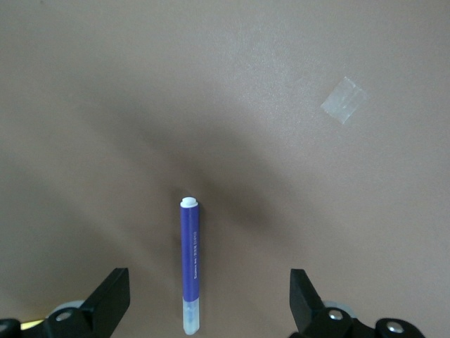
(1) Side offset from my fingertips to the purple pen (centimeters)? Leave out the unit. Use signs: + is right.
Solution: -2.1
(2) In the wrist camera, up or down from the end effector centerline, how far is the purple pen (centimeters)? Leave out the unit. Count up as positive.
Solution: +2.7
